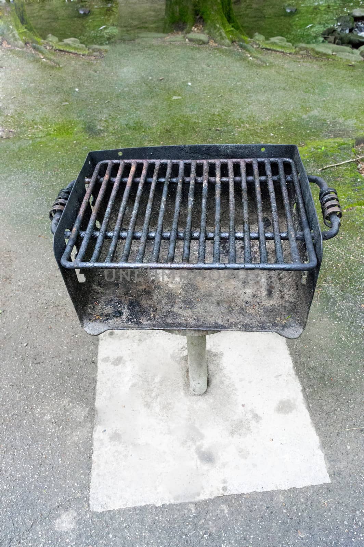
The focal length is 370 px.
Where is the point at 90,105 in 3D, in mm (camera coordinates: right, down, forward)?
(-1528, -2791, 6234)

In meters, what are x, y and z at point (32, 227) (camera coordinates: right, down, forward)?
(-1.70, -0.52, 4.25)

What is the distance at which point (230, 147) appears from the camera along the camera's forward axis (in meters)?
2.34

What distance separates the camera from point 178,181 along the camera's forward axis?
2.16 m

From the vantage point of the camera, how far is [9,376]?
303 cm

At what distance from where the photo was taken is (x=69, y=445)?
2621mm

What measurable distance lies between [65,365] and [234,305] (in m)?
1.75

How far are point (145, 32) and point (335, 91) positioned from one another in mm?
4931

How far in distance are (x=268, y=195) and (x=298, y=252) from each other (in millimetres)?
608

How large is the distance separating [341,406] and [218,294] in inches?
56.7

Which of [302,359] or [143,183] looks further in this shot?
[302,359]

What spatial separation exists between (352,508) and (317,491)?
21 cm

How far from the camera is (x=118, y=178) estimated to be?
218 cm

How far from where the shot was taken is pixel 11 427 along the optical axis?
2.73 meters

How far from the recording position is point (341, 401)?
2764 millimetres

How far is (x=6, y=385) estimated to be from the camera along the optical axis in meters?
2.98

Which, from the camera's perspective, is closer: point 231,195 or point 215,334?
point 231,195

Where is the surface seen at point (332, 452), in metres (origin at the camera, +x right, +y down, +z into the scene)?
(1.01, 1.20, 2.51)

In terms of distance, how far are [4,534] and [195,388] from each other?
1.46 m

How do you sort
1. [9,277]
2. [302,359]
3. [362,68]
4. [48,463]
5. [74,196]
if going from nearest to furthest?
[74,196] < [48,463] < [302,359] < [9,277] < [362,68]

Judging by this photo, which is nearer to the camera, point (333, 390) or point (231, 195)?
point (231, 195)

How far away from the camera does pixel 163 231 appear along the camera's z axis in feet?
6.47

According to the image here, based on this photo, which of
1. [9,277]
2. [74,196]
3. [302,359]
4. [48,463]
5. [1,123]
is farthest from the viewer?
[1,123]
